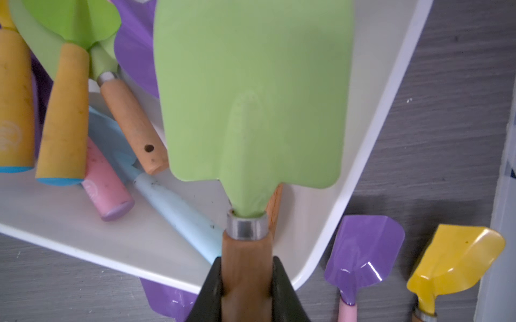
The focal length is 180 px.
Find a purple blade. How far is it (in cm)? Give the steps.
Pixel: (363, 251)
Edges: (344, 301), (378, 215)
Size in the image = sqrt((378 - 344)^2 + (301 - 215)^2) = 92 px
Real size ≈ 10.0 cm
Distance = focal length * real size / size in the image = 180 * 10.0 / 92 = 19.6 cm
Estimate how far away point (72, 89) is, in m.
0.136
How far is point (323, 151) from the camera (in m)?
0.071
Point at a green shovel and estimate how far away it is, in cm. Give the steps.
Pixel: (251, 97)
Edges: (170, 160), (340, 160)
Size in the image = 340 - 170 = 170 px
Real size ≈ 7.1 cm
Distance = focal length * real size / size in the image = 180 * 7.1 / 170 = 7.5 cm
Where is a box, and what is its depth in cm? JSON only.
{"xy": [363, 125], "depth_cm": 11.3}
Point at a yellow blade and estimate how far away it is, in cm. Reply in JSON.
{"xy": [457, 256], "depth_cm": 18.7}
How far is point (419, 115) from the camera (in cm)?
17.4
